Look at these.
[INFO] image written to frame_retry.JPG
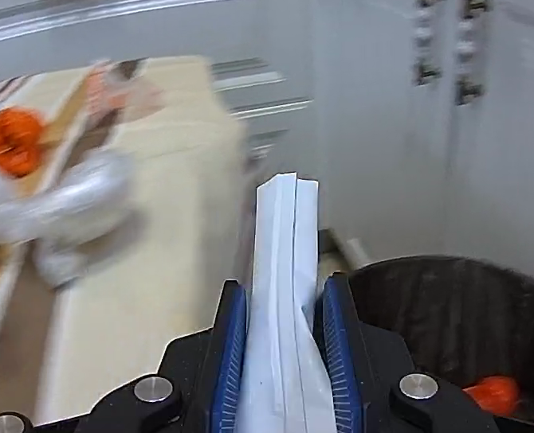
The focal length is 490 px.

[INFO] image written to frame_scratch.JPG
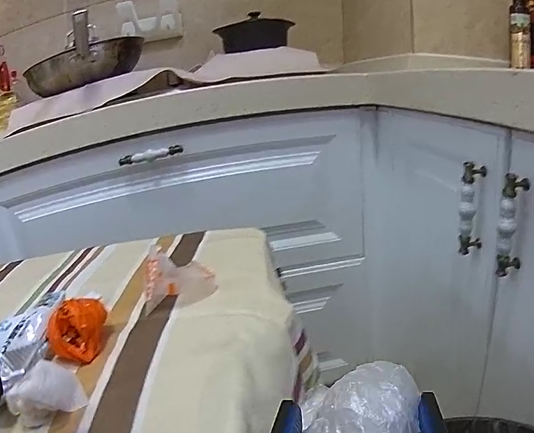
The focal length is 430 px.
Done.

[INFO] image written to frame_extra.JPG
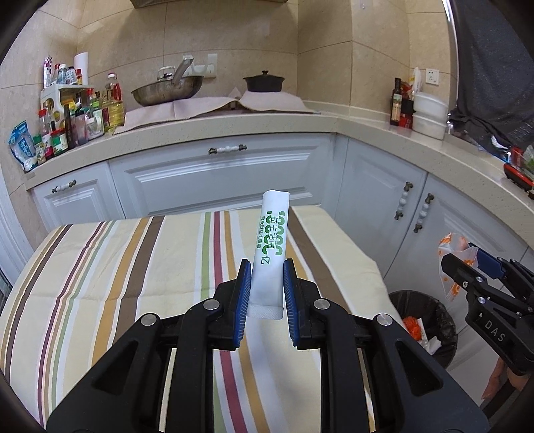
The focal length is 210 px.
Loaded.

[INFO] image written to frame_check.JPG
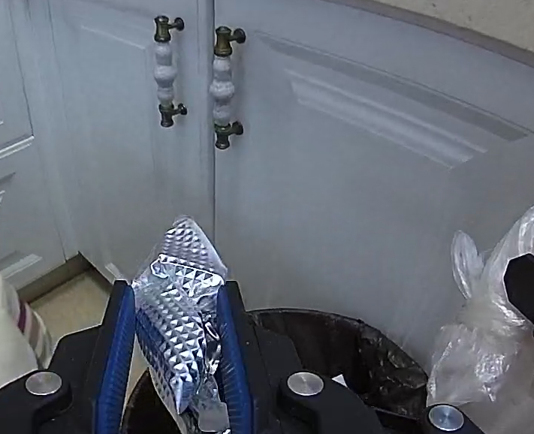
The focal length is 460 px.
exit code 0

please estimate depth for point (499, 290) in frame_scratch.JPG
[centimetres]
The depth is 45.7cm.
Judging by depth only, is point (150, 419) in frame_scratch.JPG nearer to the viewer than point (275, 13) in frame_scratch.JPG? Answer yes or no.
Yes
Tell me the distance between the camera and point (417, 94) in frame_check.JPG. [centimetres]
Looks like 30.8cm.
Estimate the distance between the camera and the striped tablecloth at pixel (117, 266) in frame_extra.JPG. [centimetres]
Roughly 28.1cm from the viewpoint.
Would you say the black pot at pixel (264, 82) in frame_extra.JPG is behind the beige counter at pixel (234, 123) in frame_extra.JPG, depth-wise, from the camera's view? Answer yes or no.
Yes
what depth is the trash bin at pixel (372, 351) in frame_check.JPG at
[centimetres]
41.9cm.
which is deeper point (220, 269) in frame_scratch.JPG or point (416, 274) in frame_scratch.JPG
point (416, 274) in frame_scratch.JPG
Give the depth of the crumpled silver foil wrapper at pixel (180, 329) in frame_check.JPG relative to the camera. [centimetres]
The crumpled silver foil wrapper at pixel (180, 329) in frame_check.JPG sits about 11.5cm away.
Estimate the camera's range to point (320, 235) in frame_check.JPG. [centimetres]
Around 43.8cm.
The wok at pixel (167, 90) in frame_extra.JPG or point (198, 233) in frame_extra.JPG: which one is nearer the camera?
Closer: point (198, 233) in frame_extra.JPG
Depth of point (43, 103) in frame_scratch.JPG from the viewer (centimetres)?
It's roughly 87.2cm from the lens.
